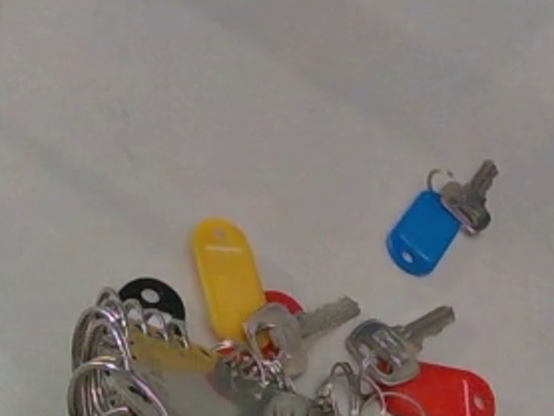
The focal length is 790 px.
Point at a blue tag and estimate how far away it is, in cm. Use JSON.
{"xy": [425, 231], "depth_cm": 31.0}
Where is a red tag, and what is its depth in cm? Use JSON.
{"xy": [457, 397], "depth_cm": 26.8}
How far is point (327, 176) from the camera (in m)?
0.31
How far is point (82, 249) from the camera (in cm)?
24.2
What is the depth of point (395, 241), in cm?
30.1
